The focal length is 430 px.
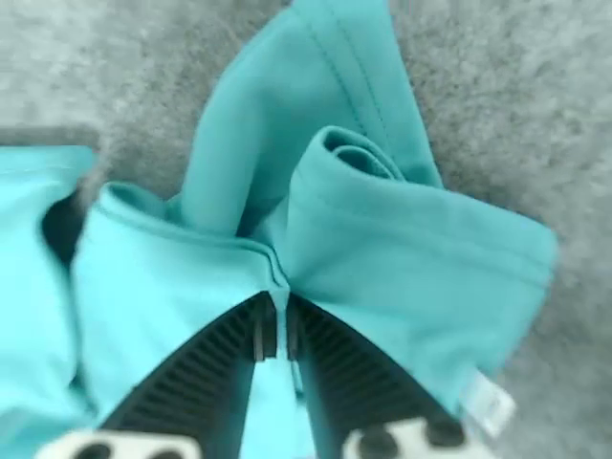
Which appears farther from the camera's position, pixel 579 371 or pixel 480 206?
pixel 579 371

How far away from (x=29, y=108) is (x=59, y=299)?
66mm

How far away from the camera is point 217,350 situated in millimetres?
103

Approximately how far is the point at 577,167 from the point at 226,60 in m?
0.112

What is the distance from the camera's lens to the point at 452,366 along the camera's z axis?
13.5 cm

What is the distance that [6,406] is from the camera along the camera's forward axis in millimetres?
148

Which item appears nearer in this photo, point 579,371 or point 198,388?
point 198,388

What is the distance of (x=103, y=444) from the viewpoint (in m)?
0.072

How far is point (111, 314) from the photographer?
0.446 ft

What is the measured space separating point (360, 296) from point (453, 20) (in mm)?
84

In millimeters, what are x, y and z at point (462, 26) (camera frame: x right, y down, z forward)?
(45, -58, 123)

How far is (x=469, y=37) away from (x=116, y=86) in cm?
11.0

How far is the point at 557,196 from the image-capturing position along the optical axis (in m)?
0.134

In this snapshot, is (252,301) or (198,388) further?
(252,301)

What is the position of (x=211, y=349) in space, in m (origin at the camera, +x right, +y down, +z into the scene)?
(-0.022, 0.028, 0.103)

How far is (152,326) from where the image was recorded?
132 millimetres

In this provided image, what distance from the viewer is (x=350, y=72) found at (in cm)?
11.3

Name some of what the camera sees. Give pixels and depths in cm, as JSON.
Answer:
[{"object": "teal shirt", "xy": [402, 240], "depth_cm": 12.1}, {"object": "small white woven label", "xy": [483, 406], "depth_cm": 13.8}]
